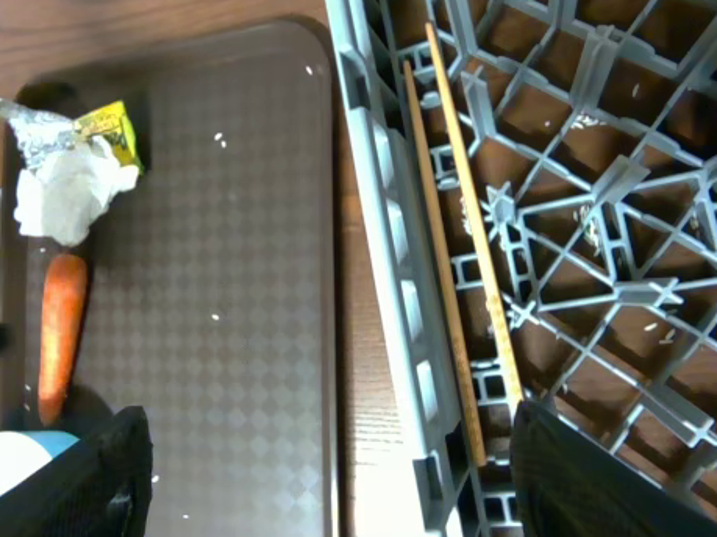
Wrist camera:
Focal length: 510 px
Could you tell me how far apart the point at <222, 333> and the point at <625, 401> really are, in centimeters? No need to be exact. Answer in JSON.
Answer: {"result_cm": 26}
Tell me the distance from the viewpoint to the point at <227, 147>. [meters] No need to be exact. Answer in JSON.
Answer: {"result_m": 0.36}
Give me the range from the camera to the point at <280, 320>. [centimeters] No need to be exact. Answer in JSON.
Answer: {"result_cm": 35}
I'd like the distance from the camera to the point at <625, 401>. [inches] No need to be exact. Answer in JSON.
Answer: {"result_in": 11}
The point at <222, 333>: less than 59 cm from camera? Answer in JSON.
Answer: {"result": true}
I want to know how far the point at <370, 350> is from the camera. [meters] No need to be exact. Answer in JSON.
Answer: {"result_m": 0.33}
